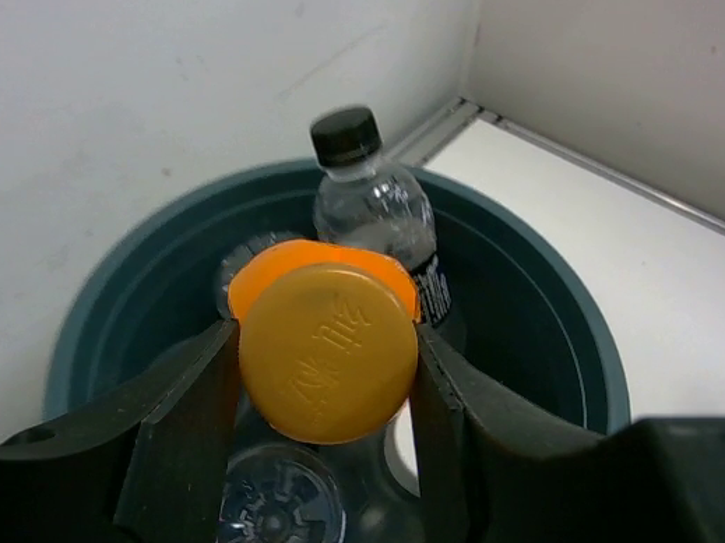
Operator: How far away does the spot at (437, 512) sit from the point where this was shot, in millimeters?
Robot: approximately 96 mm
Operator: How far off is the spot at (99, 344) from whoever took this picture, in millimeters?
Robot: approximately 225 mm
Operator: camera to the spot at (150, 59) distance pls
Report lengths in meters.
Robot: approximately 0.372 m
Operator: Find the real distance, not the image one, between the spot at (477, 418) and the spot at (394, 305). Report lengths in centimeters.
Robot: approximately 4.3 cm
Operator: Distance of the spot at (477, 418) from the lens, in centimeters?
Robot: approximately 8.2 cm
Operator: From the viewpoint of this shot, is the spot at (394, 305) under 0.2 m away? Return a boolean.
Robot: true
